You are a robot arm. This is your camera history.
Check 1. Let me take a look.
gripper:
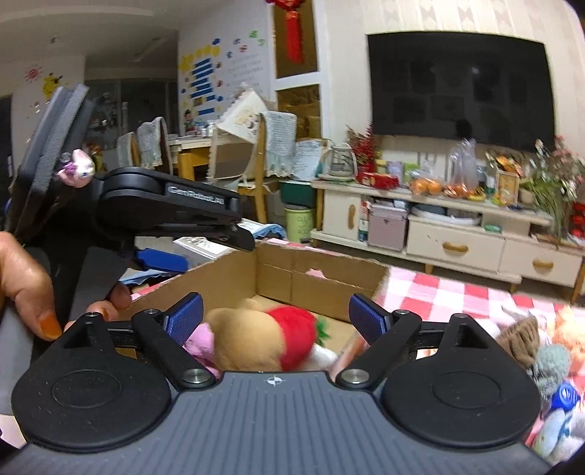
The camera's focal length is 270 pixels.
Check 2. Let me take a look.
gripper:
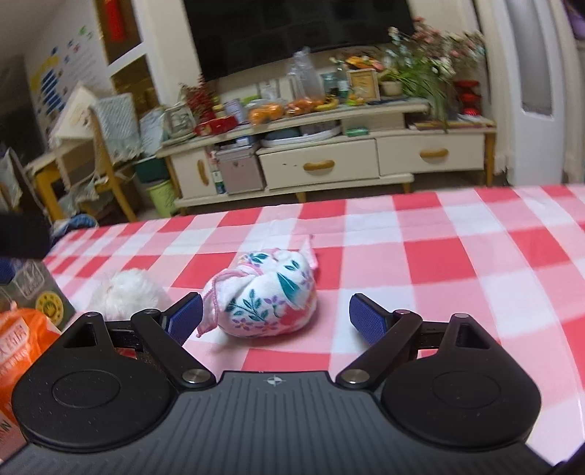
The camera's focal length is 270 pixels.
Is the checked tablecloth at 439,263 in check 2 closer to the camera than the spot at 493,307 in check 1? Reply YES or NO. YES.
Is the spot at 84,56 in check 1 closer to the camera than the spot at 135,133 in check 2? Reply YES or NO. NO.
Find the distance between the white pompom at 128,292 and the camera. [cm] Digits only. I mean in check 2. 15.2
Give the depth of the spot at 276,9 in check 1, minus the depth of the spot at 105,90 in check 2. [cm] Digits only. 24.9
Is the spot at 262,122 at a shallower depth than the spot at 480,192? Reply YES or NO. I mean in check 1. NO.
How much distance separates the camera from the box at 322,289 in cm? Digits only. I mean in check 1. 35.5
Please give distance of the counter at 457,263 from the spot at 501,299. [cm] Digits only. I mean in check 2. 5.2
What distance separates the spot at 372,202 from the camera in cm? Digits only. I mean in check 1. 135.0
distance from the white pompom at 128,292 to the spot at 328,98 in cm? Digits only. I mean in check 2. 114.7
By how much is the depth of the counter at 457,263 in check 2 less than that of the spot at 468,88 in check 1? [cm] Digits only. 81.8
